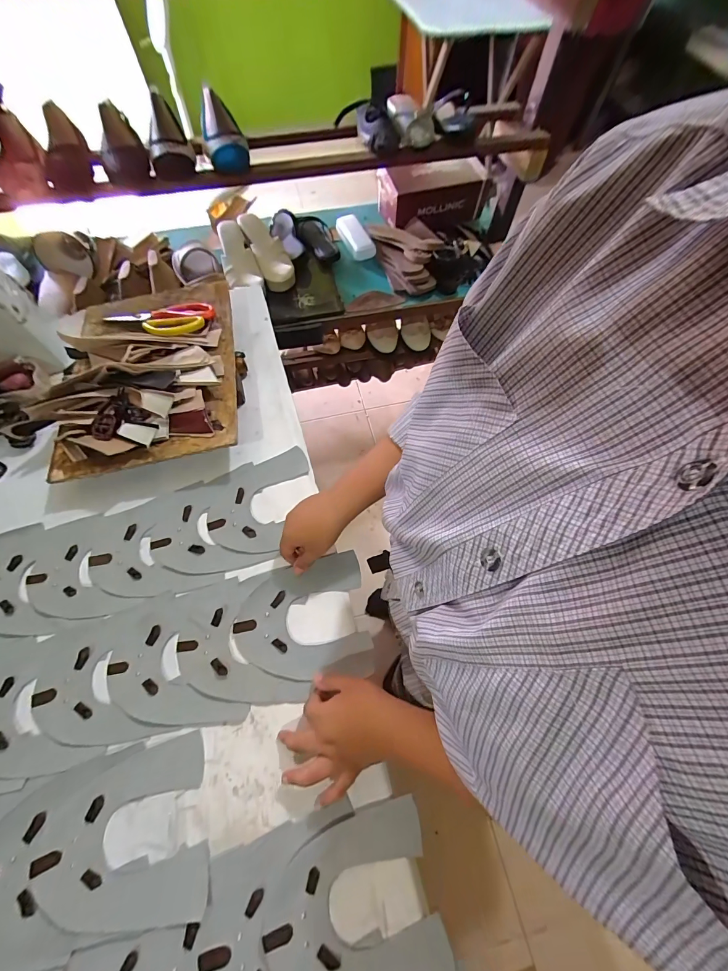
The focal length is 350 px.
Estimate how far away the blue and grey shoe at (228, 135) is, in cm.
70.4
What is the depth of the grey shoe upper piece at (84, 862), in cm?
36.1
